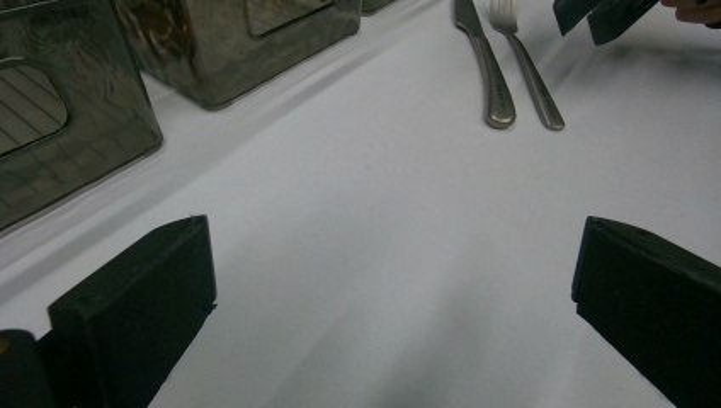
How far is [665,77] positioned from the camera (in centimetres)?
28.4

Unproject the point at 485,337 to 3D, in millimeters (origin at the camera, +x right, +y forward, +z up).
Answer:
(48, 139, -51)

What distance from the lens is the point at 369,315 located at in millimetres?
141

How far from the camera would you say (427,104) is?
235mm

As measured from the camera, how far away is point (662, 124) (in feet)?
0.793

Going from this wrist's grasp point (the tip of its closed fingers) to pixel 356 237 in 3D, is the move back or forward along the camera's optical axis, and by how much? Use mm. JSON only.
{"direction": "forward", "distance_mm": 52}

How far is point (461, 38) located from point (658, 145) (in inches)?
6.31

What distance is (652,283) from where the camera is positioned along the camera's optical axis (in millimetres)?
68

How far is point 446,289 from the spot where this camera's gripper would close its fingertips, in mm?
54

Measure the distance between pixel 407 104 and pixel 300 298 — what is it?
14.5 cm

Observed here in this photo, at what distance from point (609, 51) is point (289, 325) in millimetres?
337

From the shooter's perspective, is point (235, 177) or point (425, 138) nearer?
point (235, 177)

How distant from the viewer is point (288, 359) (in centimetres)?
12.9

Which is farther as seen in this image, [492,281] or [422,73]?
[422,73]

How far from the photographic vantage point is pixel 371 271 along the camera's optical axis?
154 millimetres

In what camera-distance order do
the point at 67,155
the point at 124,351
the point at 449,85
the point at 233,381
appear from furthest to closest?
the point at 449,85 > the point at 67,155 > the point at 233,381 > the point at 124,351

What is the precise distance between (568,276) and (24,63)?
0.226m

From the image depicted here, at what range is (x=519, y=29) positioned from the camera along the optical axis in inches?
12.47

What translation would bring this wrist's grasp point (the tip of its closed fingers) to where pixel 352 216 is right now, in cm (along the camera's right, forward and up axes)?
(-1.4, 6.0, 0.1)

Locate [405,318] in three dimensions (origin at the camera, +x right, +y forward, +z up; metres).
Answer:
(0.018, 0.142, -0.044)

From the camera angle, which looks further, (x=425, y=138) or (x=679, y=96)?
(x=679, y=96)

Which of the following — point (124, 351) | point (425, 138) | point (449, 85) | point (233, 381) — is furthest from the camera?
point (449, 85)

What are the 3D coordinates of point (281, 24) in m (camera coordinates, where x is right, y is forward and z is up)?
(-0.046, 0.220, 0.108)

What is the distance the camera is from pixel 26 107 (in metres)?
0.134

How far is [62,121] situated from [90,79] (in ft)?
0.067

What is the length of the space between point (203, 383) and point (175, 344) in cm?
6.2

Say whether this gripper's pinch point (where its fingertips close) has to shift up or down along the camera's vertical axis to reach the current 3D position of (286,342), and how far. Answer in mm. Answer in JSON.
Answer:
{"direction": "down", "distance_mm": 43}
